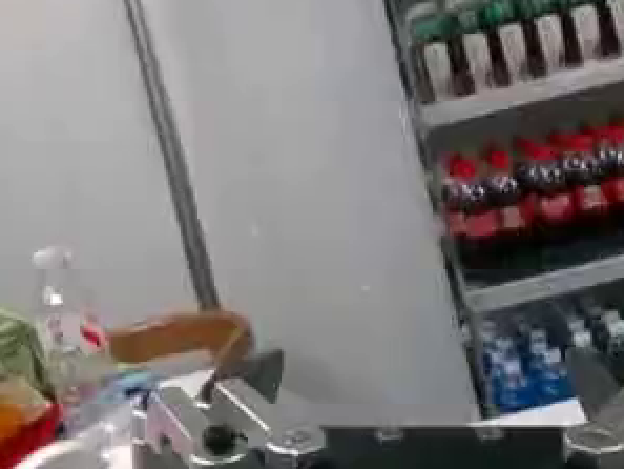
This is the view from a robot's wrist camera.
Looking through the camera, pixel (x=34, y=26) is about 1.927 metres away.
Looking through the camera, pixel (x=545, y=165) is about 1.273 metres away.
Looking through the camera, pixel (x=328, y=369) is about 1.939 metres away.
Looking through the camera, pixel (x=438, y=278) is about 1.846 metres away.
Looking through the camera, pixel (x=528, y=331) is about 1.440 metres away.
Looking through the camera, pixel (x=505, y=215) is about 1.266 metres away.
